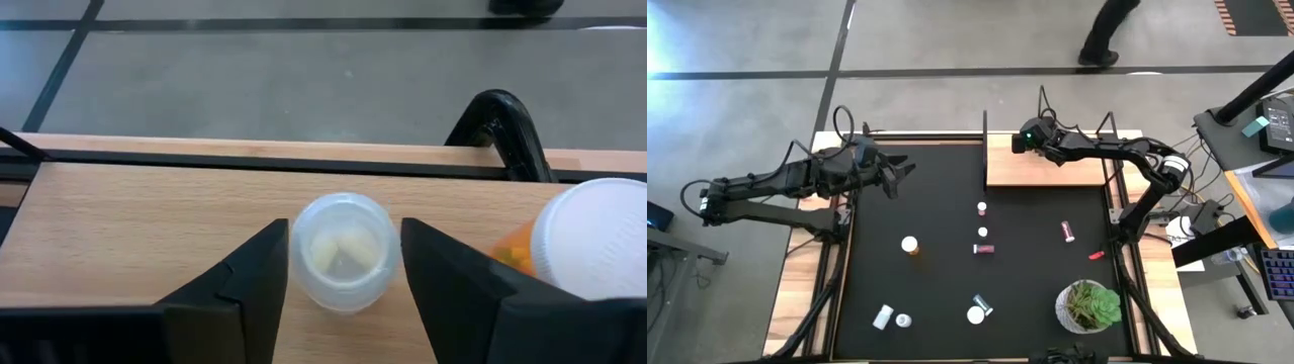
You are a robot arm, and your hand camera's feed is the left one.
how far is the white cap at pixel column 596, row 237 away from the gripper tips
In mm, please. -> 65
